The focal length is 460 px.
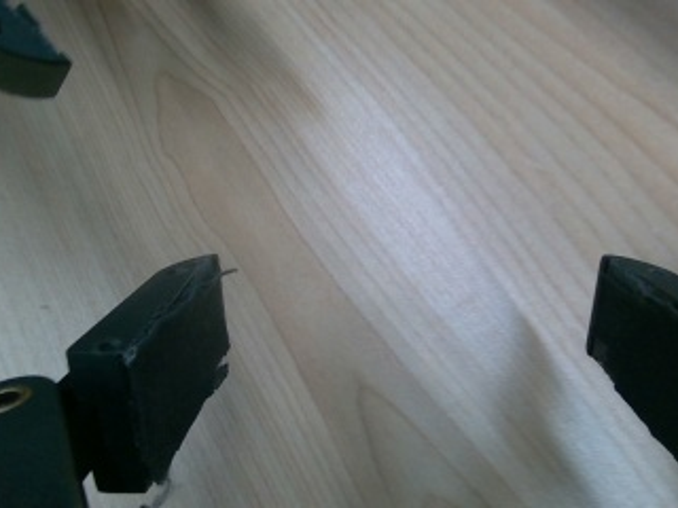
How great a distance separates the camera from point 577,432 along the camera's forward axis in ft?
0.362

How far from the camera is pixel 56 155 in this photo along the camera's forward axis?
0.518 ft

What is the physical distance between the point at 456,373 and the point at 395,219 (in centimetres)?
4.7

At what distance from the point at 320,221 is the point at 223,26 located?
89mm

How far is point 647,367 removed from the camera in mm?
74

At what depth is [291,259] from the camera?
135mm

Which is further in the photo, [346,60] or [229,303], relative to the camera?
[346,60]

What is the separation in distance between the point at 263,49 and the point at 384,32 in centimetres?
4.3

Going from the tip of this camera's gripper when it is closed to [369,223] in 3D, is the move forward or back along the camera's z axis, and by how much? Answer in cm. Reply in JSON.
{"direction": "forward", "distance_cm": 2.5}

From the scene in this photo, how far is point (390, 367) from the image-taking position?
0.398ft

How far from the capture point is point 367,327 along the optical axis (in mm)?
126

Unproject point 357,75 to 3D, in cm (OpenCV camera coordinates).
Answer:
(0.6, -6.1, 15.7)

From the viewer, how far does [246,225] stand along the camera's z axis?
0.141 m

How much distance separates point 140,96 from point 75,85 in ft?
0.084

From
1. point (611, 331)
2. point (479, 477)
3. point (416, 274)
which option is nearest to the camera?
point (611, 331)

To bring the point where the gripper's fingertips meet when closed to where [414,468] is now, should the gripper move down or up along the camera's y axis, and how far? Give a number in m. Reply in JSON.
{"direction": "down", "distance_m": 0.046}

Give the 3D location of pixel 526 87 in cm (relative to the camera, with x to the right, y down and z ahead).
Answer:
(6.2, -5.5, 14.9)

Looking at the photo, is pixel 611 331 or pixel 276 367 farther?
pixel 276 367

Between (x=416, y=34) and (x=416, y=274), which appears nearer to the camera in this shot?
(x=416, y=274)

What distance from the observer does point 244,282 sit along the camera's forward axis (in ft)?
0.441

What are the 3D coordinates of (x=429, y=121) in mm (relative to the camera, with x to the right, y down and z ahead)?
(29, -43, 148)

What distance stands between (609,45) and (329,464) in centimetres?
16.1

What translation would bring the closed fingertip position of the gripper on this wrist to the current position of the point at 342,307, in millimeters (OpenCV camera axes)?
(-15, 9, 17)

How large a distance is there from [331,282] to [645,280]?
0.257ft

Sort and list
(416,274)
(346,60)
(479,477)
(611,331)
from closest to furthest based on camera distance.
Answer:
(611,331)
(479,477)
(416,274)
(346,60)

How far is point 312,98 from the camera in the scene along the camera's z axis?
15.6 cm

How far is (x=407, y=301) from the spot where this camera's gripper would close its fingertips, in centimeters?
1.7
